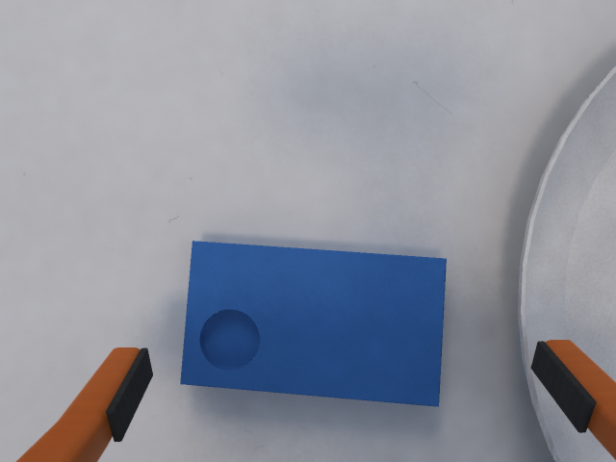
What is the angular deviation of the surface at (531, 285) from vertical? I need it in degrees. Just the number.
56

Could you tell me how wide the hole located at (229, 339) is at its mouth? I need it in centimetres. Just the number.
2

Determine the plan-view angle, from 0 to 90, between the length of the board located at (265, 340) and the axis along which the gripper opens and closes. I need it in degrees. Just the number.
5

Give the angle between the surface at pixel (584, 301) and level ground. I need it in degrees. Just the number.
0

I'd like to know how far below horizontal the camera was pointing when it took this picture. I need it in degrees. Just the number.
86

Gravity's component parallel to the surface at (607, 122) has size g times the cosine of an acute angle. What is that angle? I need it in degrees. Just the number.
65

